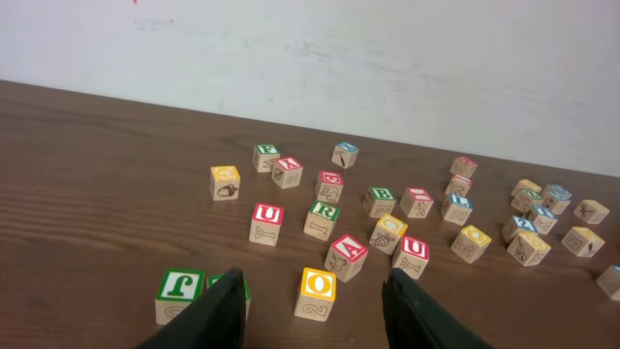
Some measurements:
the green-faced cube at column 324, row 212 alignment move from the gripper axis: Right 1 centimetre, down 12 centimetres.
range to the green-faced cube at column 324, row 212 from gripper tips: 26 centimetres.
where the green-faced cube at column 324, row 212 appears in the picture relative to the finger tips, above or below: Above.
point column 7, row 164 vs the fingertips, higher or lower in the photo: Higher.
